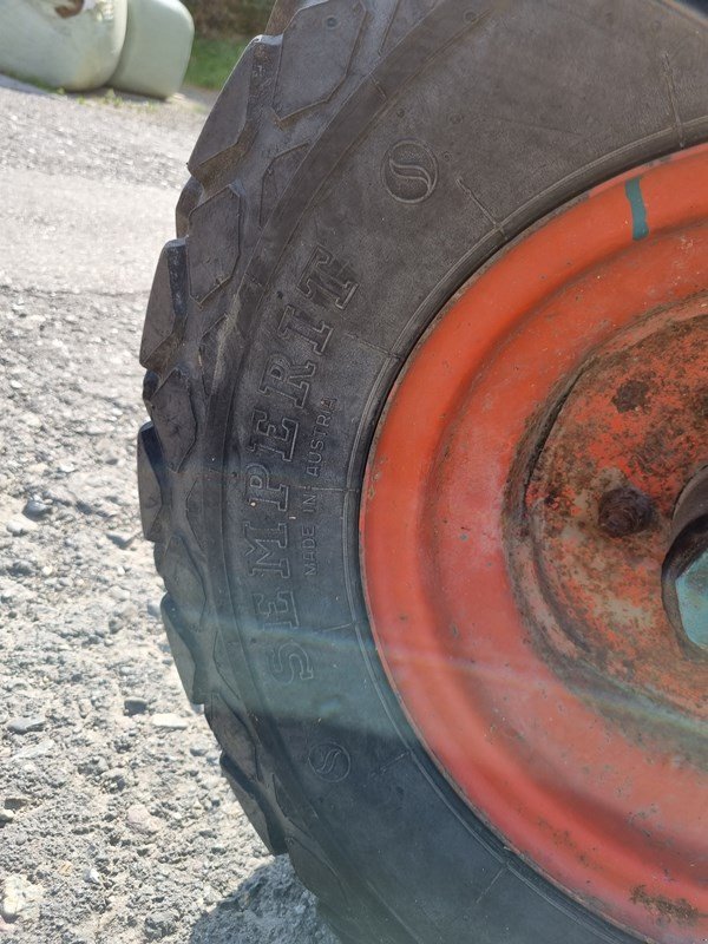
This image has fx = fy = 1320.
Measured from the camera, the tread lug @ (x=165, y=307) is 32.4 in away.
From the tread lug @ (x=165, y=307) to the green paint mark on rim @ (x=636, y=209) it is 11.6 in.
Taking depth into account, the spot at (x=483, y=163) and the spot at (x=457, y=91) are 1.6 in apart.
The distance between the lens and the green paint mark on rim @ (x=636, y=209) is 28.3 in.
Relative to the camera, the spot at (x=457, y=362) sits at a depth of 31.0 in.
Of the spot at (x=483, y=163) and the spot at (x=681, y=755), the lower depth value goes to the spot at (x=483, y=163).
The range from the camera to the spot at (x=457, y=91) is 28.1 in.
